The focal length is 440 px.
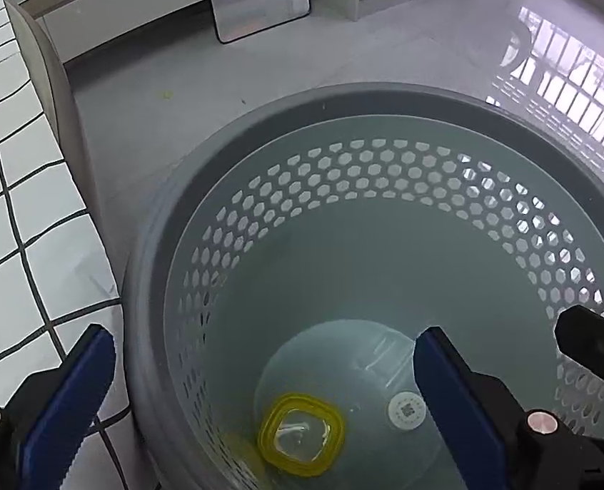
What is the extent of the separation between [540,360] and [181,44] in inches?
59.81

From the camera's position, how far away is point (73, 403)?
0.273ft

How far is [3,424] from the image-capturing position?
0.212 feet

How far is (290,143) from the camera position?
24.7 centimetres

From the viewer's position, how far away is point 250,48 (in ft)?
4.597

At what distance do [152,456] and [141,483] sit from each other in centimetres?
1.2

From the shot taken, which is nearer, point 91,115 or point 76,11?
point 76,11

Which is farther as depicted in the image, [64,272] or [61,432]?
[64,272]

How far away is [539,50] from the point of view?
4.993 feet

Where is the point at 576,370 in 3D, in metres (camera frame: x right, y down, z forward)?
(0.164, 0.077, 0.216)

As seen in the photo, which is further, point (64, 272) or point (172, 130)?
point (172, 130)

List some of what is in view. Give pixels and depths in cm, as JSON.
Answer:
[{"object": "yellow square container", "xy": [303, 434], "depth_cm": 36.6}, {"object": "QR code", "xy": [405, 408], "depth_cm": 37.8}, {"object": "grey perforated basket", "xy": [151, 279], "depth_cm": 16.9}]

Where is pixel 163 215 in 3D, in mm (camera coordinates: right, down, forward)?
(-61, -13, 186)

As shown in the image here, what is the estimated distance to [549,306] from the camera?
0.840 ft

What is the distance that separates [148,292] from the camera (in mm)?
165

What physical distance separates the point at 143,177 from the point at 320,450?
0.919m

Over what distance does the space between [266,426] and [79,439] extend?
0.306m

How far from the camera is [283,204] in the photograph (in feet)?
0.920
